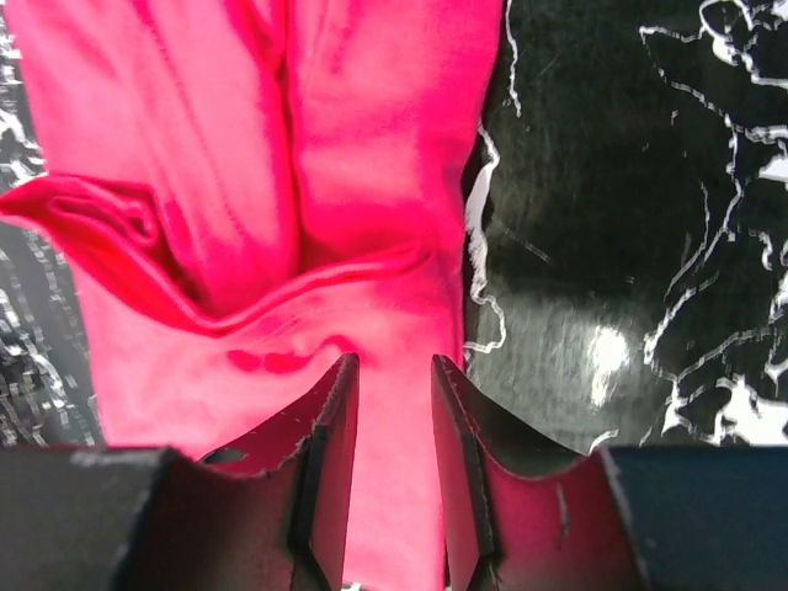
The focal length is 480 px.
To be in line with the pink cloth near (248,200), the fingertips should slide two inches left.
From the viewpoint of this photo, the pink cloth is seven inches away.
